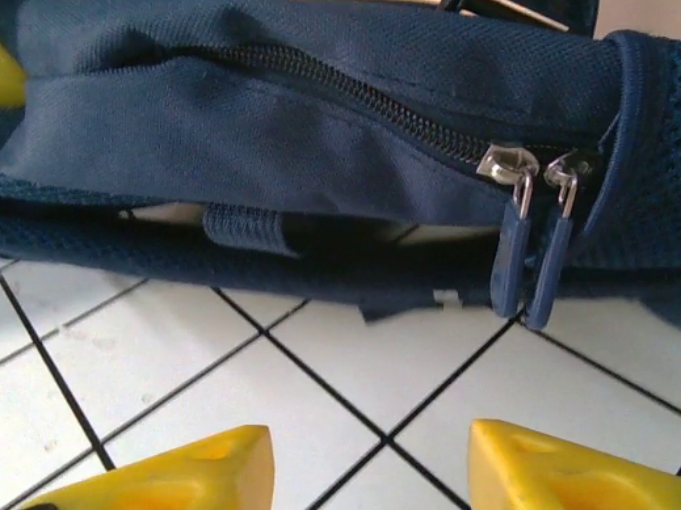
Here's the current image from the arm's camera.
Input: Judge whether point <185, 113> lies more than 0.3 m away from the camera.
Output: No
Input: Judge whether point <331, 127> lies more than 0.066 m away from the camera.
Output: Yes
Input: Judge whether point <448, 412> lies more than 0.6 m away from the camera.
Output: No
